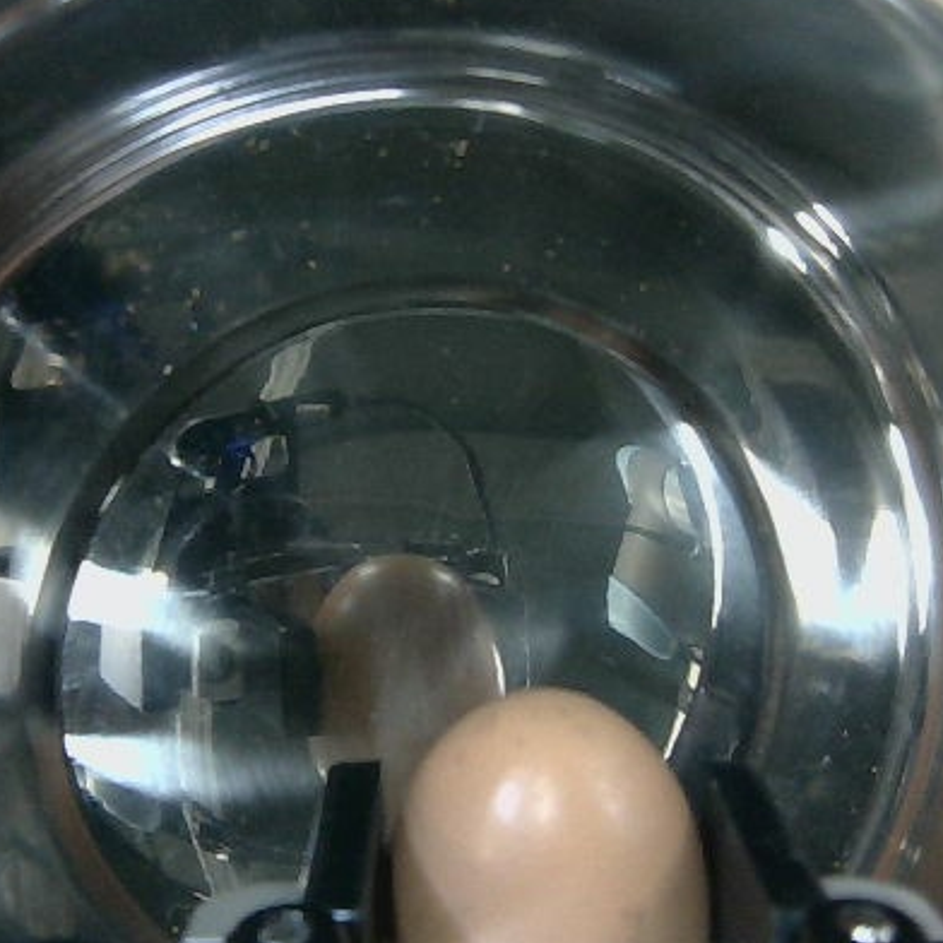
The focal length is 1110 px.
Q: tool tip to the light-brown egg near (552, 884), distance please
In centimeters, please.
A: 3.1
